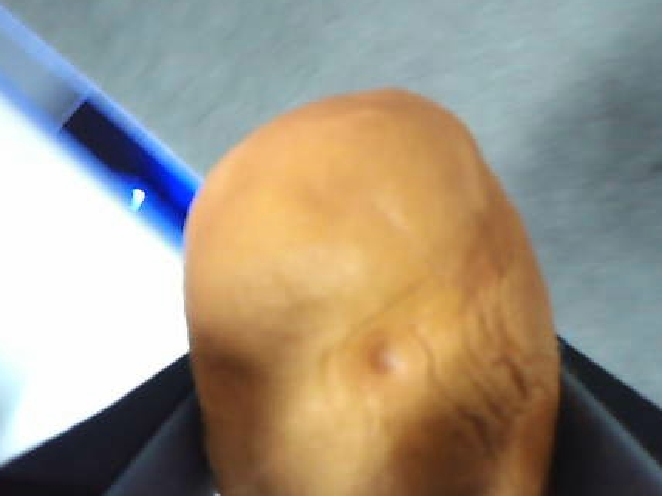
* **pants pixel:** not in this picture
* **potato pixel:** <370, 382>
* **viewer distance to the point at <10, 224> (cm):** 30.8
